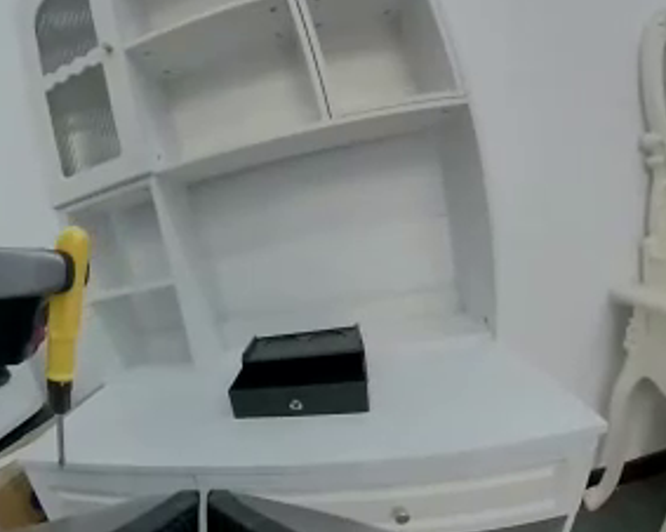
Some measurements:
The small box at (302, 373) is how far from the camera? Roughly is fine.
I'd say 26 in.
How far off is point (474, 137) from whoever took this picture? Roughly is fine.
Somewhere near 30 in.
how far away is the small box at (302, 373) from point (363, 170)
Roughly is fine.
Around 22 in.
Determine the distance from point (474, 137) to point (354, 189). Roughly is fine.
It comes to 13 in.
